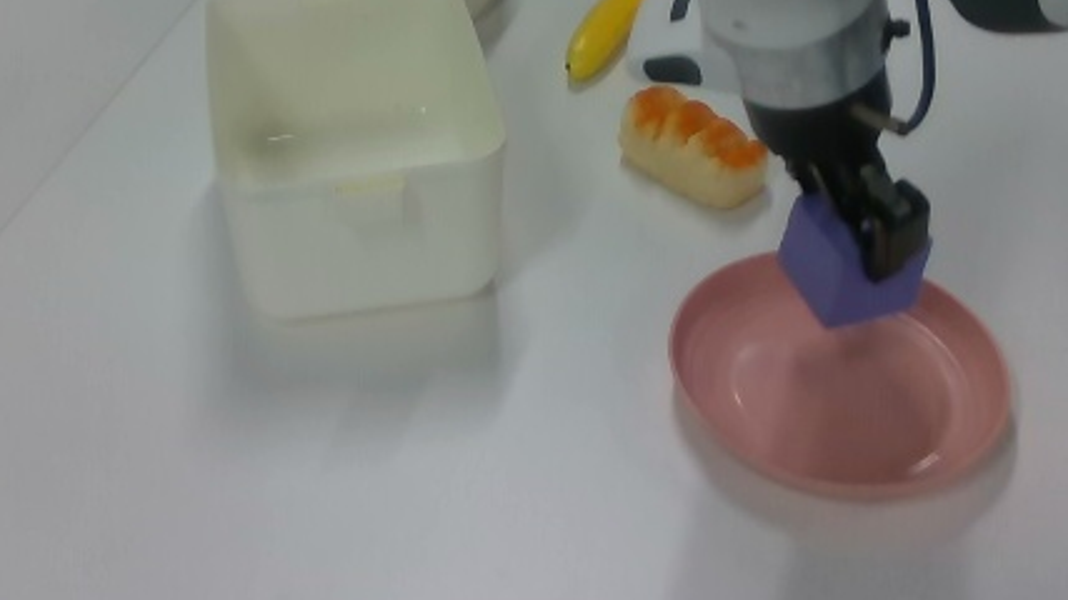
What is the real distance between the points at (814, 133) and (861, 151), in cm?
3.3
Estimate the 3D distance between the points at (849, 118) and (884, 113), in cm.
2.8
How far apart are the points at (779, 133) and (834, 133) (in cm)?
2.8
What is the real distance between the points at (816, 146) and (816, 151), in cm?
0.4
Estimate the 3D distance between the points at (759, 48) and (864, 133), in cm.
9.8
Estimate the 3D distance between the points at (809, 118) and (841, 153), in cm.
3.5
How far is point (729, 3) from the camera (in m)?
0.722
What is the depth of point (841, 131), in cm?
77.8
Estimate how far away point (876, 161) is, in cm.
80.2
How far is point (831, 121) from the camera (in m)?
0.771
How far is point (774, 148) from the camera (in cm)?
80.6
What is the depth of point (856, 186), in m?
0.805
